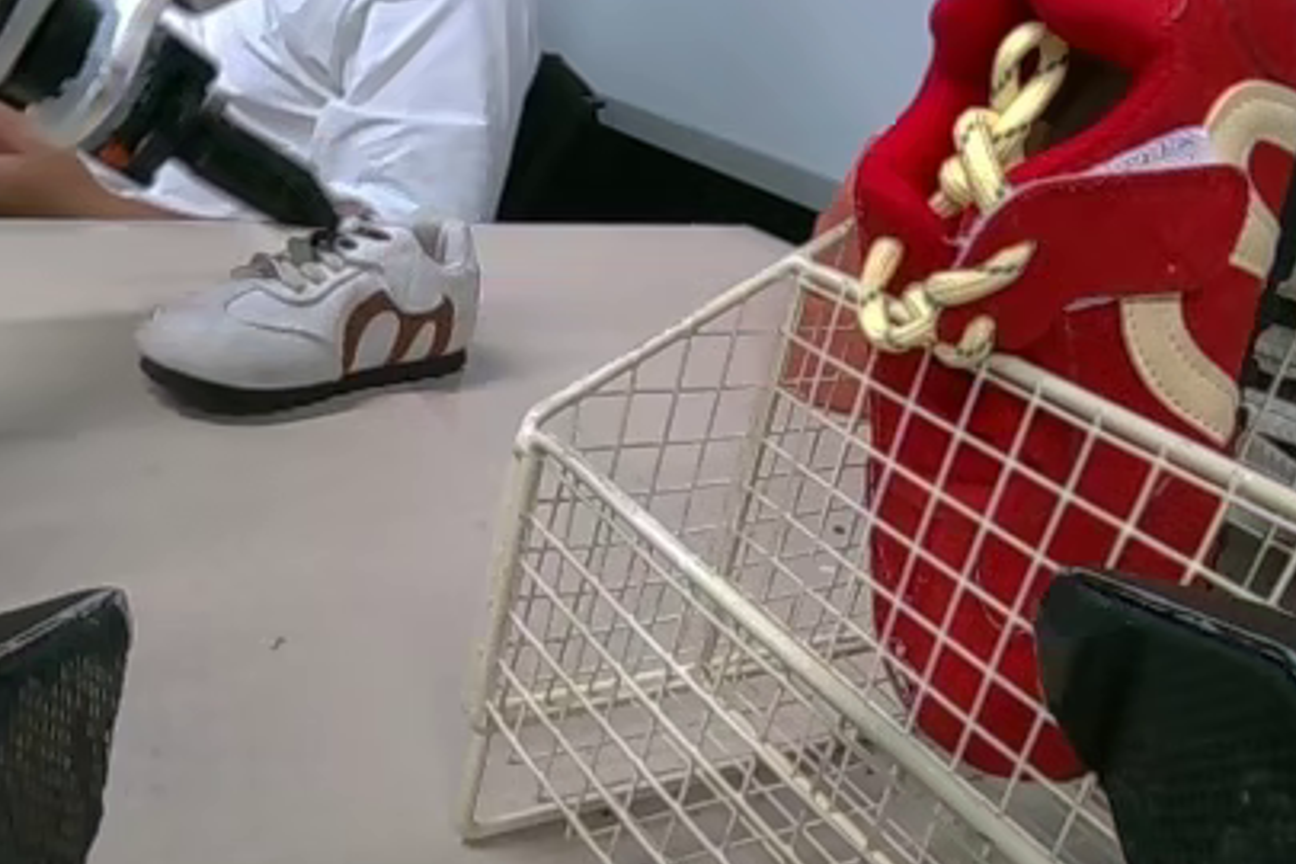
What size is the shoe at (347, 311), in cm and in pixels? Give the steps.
True size ≈ 14.2 cm
Opposite edges: (143, 354), (478, 284)
Apparent size = √((478 − 143)² + (354 − 284)²) = 342 px
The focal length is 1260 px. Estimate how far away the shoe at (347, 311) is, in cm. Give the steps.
Depth = focal length × true size / apparent size = 1260 × 14.2 / 342 = 52.3 cm
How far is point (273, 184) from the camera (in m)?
0.484
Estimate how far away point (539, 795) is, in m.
0.305
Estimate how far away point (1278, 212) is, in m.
0.208
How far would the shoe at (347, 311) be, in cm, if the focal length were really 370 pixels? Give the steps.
Depth = focal length × true size / apparent size = 370 × 14.2 / 342 = 15.4 cm
